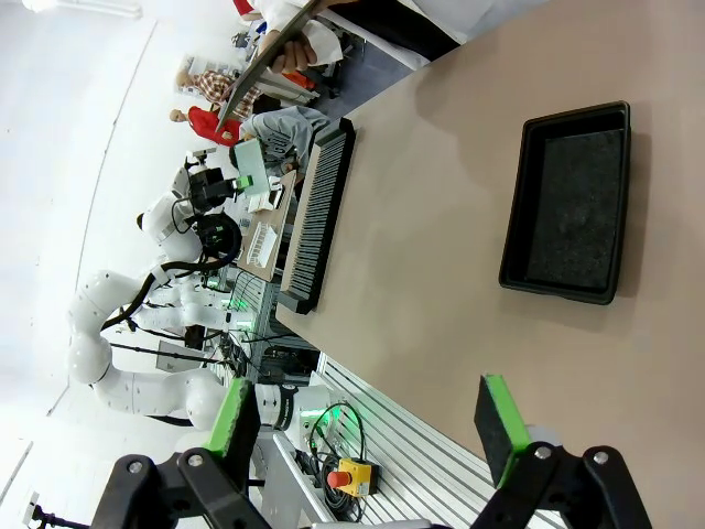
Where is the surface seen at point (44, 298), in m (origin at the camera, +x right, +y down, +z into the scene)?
(-4.258, 0.334, 4.236)

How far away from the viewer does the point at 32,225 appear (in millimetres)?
4015

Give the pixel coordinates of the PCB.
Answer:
[249,163]

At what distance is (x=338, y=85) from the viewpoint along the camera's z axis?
4.161 meters

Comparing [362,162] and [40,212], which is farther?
[40,212]

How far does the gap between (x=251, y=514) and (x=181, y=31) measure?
20.322ft

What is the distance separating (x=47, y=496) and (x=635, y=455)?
3.993 metres

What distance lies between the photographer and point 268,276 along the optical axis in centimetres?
205.6

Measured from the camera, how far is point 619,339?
287 mm

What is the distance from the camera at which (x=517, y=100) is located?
45.3 cm

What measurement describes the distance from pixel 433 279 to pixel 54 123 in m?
5.713

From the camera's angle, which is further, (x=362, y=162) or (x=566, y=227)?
(x=362, y=162)

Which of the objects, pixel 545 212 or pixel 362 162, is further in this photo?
pixel 362 162

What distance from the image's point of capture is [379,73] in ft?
10.576

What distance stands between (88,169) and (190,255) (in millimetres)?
4811

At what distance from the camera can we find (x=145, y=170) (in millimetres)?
4776

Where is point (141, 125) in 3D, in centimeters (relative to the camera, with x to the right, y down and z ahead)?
(-292.4, -203.4, 461.0)

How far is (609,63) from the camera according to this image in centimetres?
32.2
